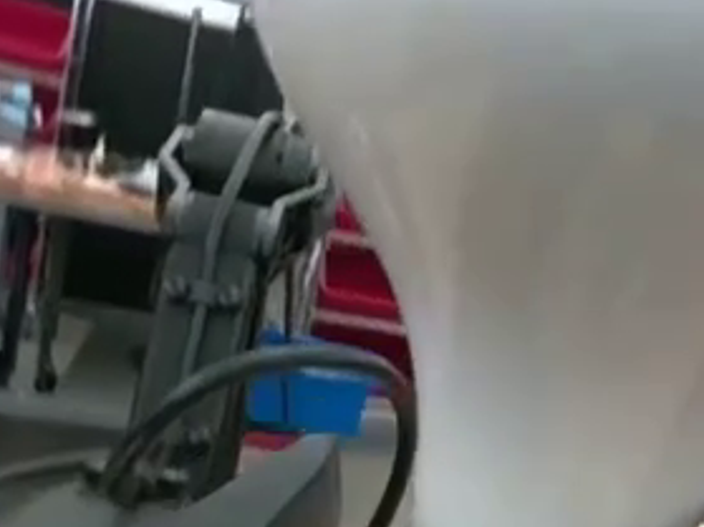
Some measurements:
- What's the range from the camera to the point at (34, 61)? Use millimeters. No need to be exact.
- 3340 mm.
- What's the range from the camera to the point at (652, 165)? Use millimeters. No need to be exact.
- 67 mm.
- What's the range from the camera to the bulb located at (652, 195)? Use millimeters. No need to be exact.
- 68 mm.
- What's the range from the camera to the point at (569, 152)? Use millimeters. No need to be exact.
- 70 mm.
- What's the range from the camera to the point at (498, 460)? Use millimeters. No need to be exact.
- 91 mm.
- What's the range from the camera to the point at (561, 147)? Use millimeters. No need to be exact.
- 70 mm.
